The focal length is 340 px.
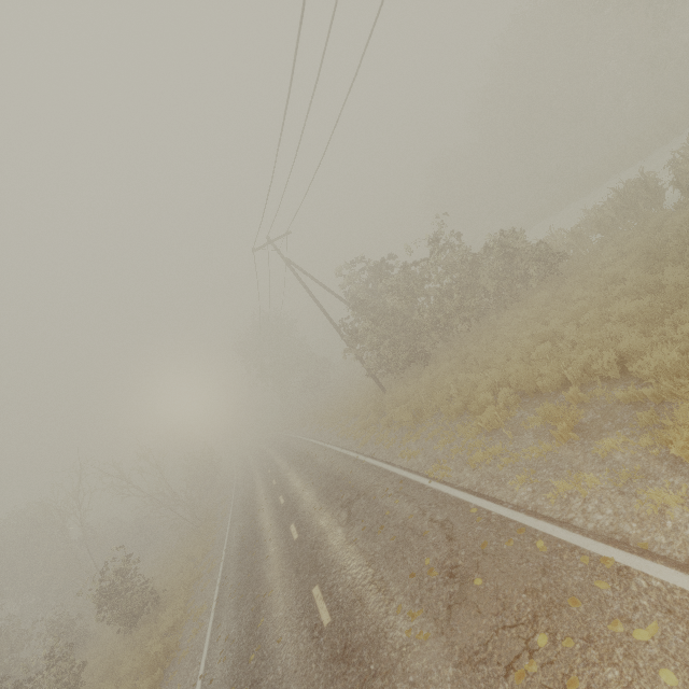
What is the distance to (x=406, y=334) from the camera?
758 inches

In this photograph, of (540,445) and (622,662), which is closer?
(622,662)

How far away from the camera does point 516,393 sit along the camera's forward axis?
992 cm

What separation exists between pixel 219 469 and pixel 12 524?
19.0 m

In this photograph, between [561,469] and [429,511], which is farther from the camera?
[429,511]

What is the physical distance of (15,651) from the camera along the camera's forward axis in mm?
19125

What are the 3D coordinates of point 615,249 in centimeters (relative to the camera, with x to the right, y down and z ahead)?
(996, -350, 1267)

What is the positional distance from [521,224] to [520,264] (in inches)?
1180

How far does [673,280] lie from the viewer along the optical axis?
820 cm

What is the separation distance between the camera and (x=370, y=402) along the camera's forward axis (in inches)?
850

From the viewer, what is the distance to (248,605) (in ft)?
32.9

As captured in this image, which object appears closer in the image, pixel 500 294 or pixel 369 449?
pixel 369 449

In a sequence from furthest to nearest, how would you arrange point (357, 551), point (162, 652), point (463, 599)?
point (162, 652) > point (357, 551) > point (463, 599)

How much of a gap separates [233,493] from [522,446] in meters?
29.3

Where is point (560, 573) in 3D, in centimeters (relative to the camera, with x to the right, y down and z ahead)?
(282, 299, 451)

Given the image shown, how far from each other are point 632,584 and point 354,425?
1657cm

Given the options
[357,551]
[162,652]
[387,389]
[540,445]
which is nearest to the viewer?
[540,445]

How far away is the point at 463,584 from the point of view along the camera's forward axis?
212 inches

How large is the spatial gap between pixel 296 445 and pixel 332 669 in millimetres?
22482

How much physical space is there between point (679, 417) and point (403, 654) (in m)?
5.14

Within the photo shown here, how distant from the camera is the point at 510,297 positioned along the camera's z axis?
16.6 metres

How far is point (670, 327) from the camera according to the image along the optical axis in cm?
723
